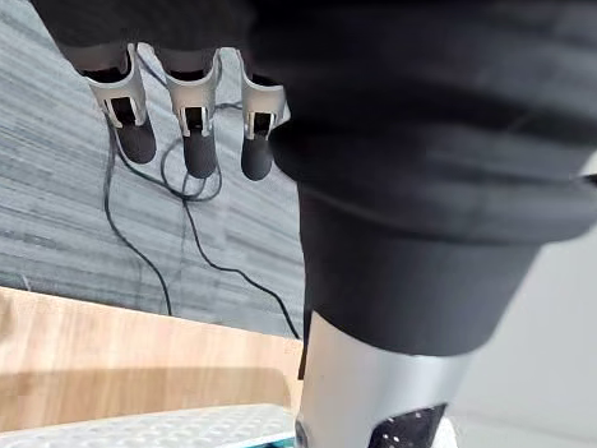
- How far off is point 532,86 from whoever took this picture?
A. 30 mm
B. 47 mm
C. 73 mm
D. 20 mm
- B.
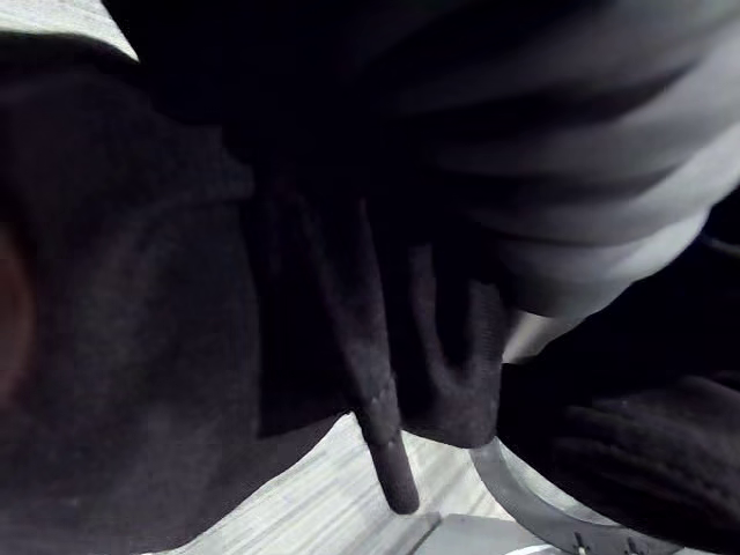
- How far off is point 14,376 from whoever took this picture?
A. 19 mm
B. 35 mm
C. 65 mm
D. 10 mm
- C.
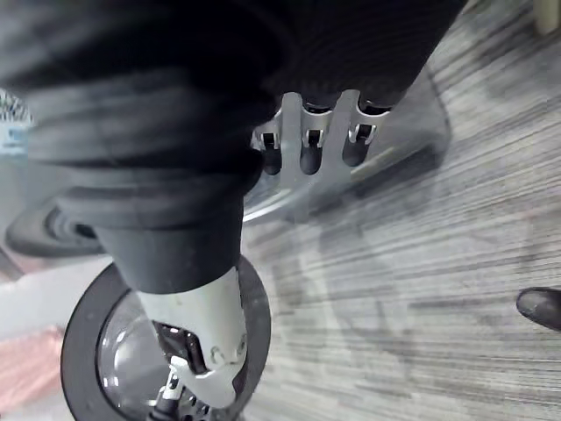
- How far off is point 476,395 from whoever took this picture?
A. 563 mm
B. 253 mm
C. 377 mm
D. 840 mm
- A.
